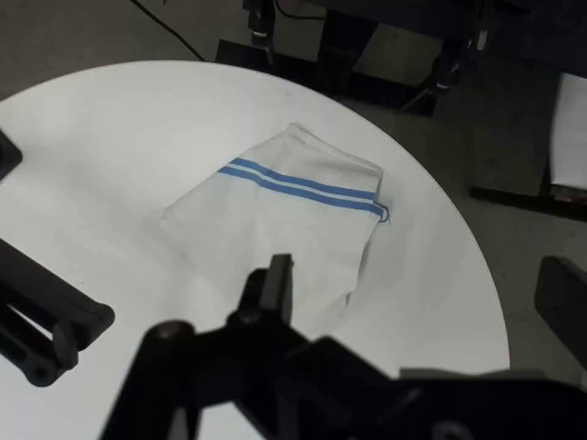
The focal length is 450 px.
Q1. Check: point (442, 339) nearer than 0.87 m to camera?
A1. yep

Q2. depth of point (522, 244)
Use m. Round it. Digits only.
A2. 1.30

